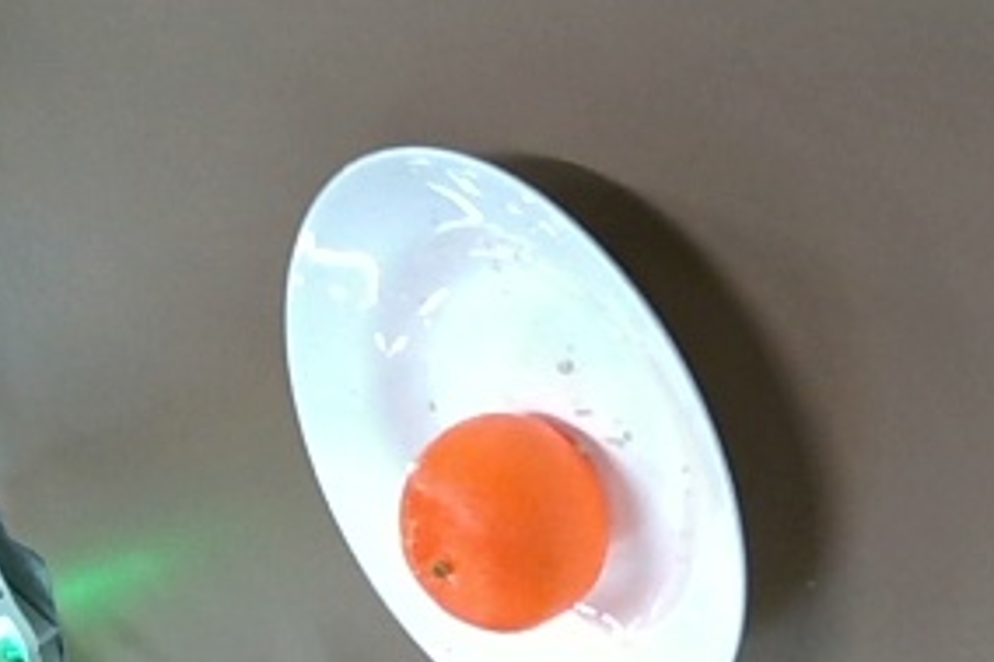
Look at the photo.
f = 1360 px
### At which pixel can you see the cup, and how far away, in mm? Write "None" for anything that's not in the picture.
None

### Could you tell me whether the orange would fit into a gap 100mm wide? Write "None" for anything that's not in the picture.
yes

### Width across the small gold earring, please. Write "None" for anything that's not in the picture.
None

### At which pixel can you see a plate, and how far away, in mm? Write "None" for anything that's not in the picture.
(414,278), 485mm

